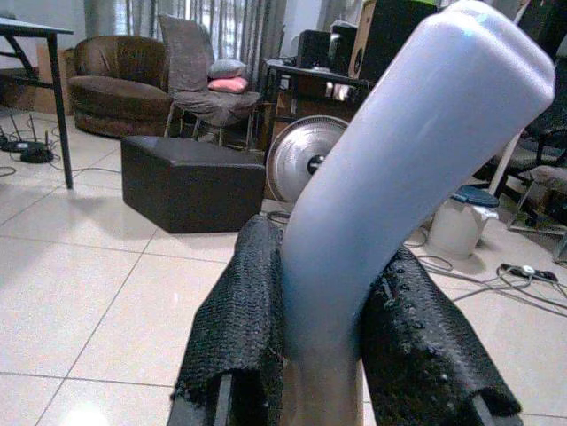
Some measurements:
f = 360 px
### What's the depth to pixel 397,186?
I'd say 0.064 metres.

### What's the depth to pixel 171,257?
I'd say 1.204 metres.

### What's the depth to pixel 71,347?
I'd say 0.828 metres.

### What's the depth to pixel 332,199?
I'd say 0.069 metres.

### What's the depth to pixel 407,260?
I'd say 0.075 metres.

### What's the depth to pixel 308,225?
I'd say 0.072 metres.

